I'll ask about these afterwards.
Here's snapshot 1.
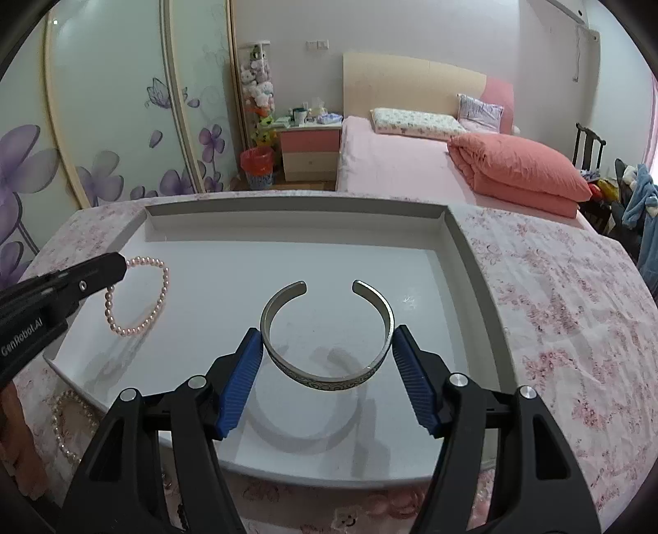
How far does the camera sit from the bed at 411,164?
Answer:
The camera is separated from the bed at 411,164 by 43.4in.
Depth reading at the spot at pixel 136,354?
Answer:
From the lens, the spot at pixel 136,354 is about 5.6in away.
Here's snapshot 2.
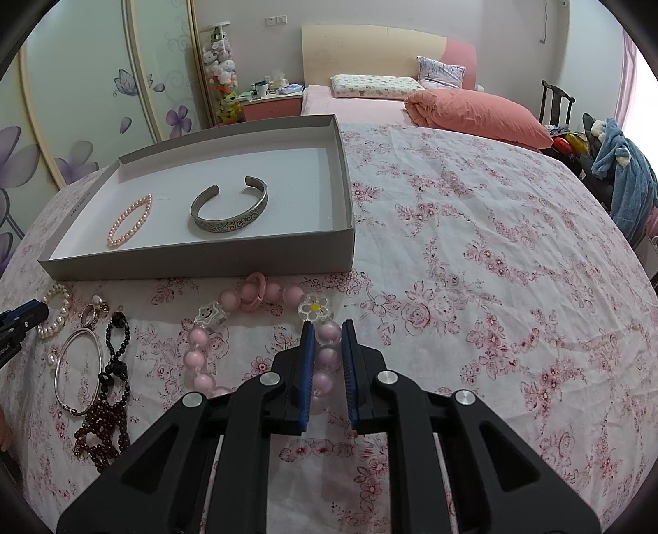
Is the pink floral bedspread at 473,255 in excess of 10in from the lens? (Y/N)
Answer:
N
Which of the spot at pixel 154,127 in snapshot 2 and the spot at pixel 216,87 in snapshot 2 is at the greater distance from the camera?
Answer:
Seen from the camera, of the spot at pixel 154,127 in snapshot 2 and the spot at pixel 216,87 in snapshot 2 the further one is the spot at pixel 216,87 in snapshot 2.
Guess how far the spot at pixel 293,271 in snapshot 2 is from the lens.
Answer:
Along the camera's viewing axis, the spot at pixel 293,271 in snapshot 2 is 5.8in out.
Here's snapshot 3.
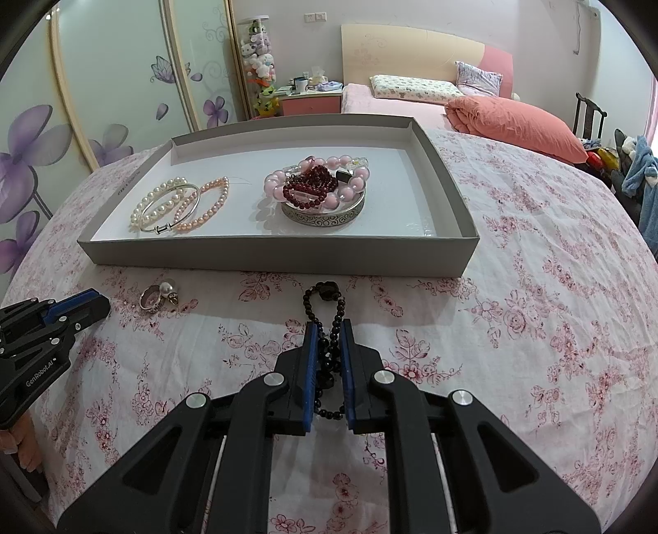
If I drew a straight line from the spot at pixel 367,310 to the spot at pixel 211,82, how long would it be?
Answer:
From the spot at pixel 367,310 to the spot at pixel 211,82 it is 76.5in.
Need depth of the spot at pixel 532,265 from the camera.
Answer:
As far as I can tell, the spot at pixel 532,265 is 5.7in from the camera.
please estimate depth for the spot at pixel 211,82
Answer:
In this image, the depth of the spot at pixel 211,82 is roughly 50.6in.
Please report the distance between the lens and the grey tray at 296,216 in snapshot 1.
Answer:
Measured from the camera, the grey tray at 296,216 in snapshot 1 is 9.1in away.
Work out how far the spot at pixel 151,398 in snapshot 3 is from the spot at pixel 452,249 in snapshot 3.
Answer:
The estimated distance from the spot at pixel 452,249 in snapshot 3 to the spot at pixel 151,398 in snapshot 3 is 7.4in.
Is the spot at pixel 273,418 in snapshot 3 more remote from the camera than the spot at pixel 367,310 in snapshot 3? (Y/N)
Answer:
N
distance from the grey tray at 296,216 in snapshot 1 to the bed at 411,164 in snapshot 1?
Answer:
Measured in 3D, the distance from the grey tray at 296,216 in snapshot 1 to the bed at 411,164 in snapshot 1 is 42.0in.
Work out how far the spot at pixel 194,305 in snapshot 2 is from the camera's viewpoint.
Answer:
From the lens, the spot at pixel 194,305 in snapshot 2 is about 5.5in away.
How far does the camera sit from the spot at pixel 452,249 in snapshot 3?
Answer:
Seen from the camera, the spot at pixel 452,249 in snapshot 3 lies at a depth of 4.9in.
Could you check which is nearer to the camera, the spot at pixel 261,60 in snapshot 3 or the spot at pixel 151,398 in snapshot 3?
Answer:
Depth-wise, of the spot at pixel 261,60 in snapshot 3 and the spot at pixel 151,398 in snapshot 3, the nearer is the spot at pixel 151,398 in snapshot 3.
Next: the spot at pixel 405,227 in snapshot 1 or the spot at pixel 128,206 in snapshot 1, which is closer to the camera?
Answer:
Of the spot at pixel 405,227 in snapshot 1 and the spot at pixel 128,206 in snapshot 1, the lower depth value goes to the spot at pixel 405,227 in snapshot 1.
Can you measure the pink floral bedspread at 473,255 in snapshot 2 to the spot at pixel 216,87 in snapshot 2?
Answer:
The segment joining the pink floral bedspread at 473,255 in snapshot 2 and the spot at pixel 216,87 in snapshot 2 has a length of 86.4in.
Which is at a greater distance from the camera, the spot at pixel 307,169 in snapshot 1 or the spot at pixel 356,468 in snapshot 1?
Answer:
Measured from the camera, the farther of the spot at pixel 307,169 in snapshot 1 and the spot at pixel 356,468 in snapshot 1 is the spot at pixel 307,169 in snapshot 1.
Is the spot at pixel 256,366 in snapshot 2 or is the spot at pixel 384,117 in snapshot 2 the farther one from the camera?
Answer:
From the camera's viewpoint, the farther of the spot at pixel 256,366 in snapshot 2 and the spot at pixel 384,117 in snapshot 2 is the spot at pixel 384,117 in snapshot 2.
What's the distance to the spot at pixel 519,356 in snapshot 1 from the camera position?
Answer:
Relative to the camera, the spot at pixel 519,356 in snapshot 1 sits at a depth of 5.4in.
